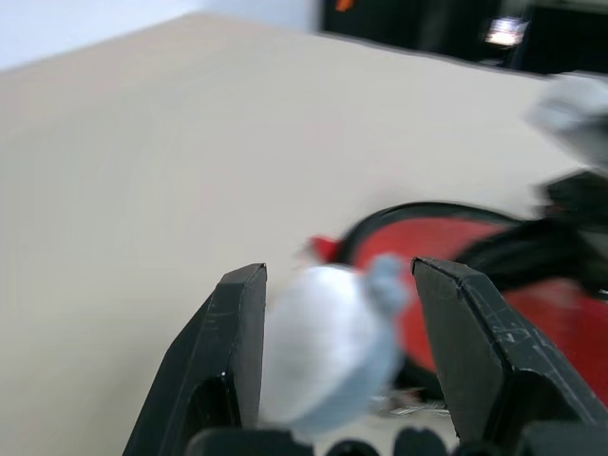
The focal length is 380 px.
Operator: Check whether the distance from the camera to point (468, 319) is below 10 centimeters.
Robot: Yes
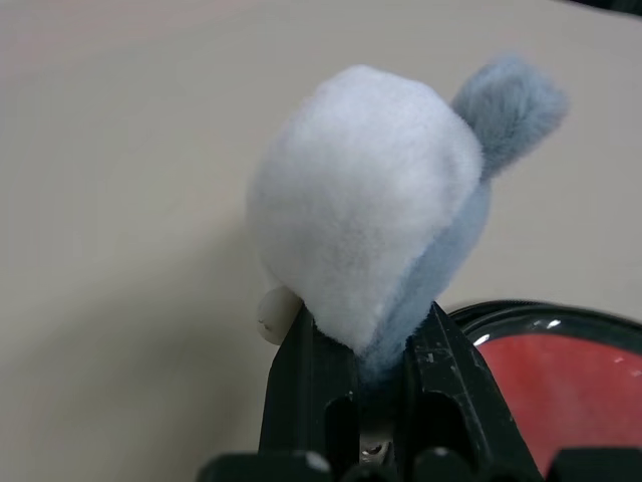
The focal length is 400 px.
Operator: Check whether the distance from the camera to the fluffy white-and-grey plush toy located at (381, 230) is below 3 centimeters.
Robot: No
